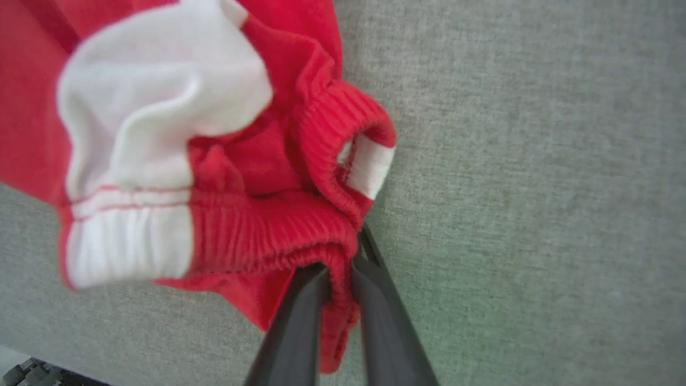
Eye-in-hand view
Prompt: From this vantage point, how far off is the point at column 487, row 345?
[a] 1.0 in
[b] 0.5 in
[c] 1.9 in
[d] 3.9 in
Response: d

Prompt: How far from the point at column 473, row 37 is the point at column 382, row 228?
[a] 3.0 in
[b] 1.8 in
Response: a

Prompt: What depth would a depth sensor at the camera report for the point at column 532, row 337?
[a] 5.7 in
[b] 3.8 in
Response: b

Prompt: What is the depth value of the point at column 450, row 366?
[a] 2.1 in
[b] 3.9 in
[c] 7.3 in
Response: b

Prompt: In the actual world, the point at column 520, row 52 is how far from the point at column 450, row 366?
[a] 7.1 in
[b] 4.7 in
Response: b

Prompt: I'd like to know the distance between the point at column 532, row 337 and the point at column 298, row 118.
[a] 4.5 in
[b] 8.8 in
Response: a

